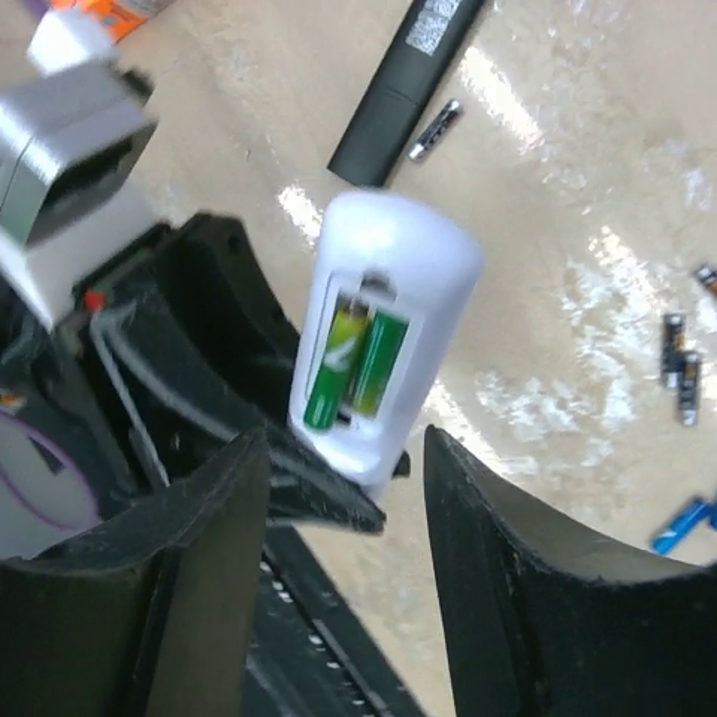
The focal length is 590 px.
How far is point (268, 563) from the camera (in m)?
0.459
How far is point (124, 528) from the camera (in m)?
0.082
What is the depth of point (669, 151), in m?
0.330
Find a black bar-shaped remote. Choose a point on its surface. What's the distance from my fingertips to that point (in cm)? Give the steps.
Where the fingertips would meet: pixel (343, 438), depth ≈ 14.9 cm
Black bar-shaped remote: pixel (435, 26), depth ≈ 34.5 cm
Ahead = object depth − fingertip depth = 34.5 − 14.9 = 19.6 cm
Right of the fingertips ≈ 5.2 cm
Down from the fingertips ≈ -22.0 cm
Straight-line distance = √(ahead² + right² + down²) = √(19.6² + 5.2² + (-22.0)²) = 29.9 cm
